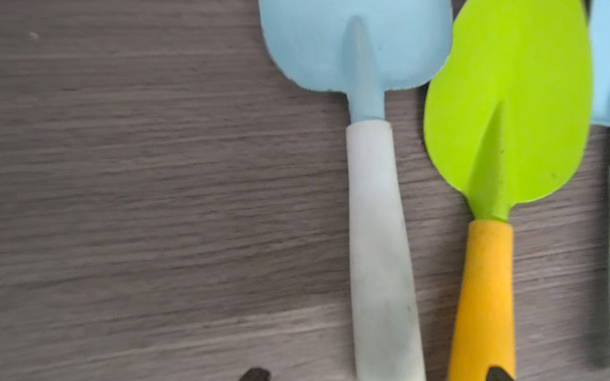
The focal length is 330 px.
In three-dimensional space, how far apart are point column 326, row 83 and point column 118, row 65? No need to be exact.
Answer: 7cm.
Estimate the camera's range to point column 60, row 199. No need to be exact.
Answer: 13cm.
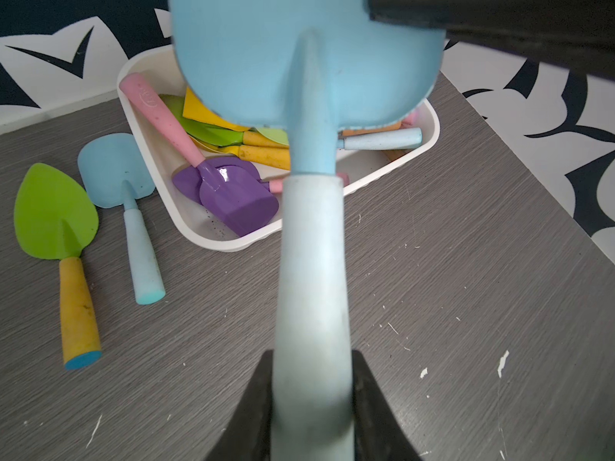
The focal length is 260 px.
In three-dimensional space, how far apart are point column 102, row 246 and point column 386, row 224? No need to be exact.
Answer: 35cm.
Estimate the camera's range to point column 102, row 246. No need to be exact.
Answer: 29cm.
